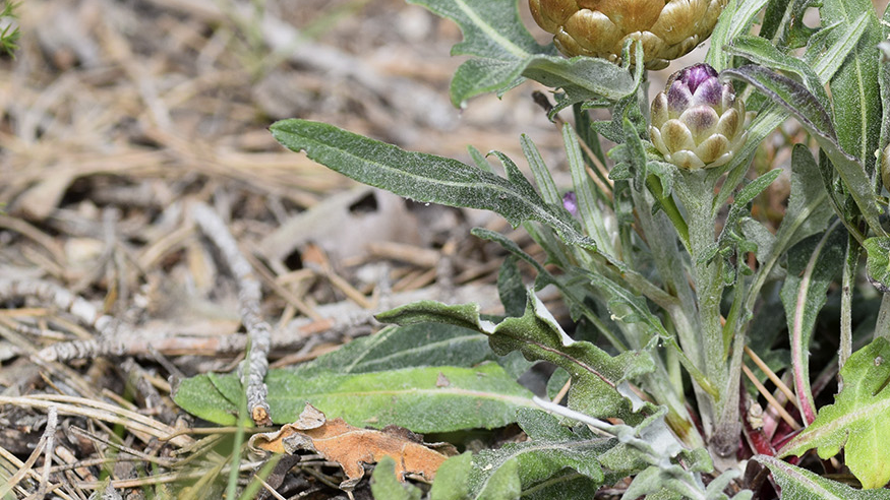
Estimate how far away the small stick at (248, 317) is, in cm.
98.9
